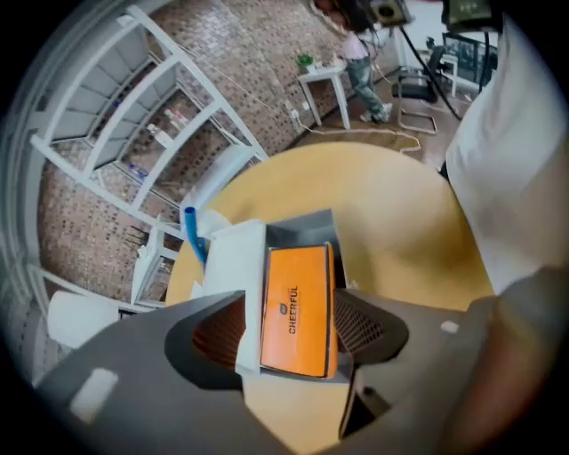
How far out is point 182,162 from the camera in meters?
1.061

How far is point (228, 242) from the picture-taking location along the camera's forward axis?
9.51 inches

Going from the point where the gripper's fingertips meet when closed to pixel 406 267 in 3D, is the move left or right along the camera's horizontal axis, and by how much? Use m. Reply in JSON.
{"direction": "right", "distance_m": 0.174}

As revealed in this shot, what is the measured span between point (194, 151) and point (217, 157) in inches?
9.68

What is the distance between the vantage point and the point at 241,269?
0.653 feet

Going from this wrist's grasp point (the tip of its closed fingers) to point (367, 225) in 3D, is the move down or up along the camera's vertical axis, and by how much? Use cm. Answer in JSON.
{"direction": "up", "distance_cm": 5.4}

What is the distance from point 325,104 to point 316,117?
30.0 cm

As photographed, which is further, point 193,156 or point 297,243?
point 193,156

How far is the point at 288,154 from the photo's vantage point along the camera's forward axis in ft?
1.340

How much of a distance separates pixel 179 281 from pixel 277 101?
1.839m

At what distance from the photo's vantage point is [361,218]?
0.224 meters

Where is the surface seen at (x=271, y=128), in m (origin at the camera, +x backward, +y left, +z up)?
(-1.365, 0.165, 1.142)

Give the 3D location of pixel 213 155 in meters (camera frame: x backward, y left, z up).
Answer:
(-1.208, 0.749, 0.739)

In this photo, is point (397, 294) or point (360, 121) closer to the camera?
point (397, 294)

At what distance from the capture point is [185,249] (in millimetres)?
474

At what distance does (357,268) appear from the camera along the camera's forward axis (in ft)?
0.630

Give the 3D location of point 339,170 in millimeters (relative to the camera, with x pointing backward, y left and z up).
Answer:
(-292, -126, 132)

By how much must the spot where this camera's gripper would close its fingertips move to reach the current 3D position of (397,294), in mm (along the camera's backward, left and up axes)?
(-38, -154, -47)

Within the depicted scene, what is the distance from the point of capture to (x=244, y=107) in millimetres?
1082

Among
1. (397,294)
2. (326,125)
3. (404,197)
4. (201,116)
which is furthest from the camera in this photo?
(326,125)

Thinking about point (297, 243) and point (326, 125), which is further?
point (326, 125)

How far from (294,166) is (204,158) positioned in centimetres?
128.7

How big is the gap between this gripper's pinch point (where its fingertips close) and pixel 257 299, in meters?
0.088

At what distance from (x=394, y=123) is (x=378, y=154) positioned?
1678 mm

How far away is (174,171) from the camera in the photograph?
1.056m

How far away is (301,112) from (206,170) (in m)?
1.368

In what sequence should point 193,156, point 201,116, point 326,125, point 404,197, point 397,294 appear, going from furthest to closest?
point 326,125
point 193,156
point 201,116
point 404,197
point 397,294
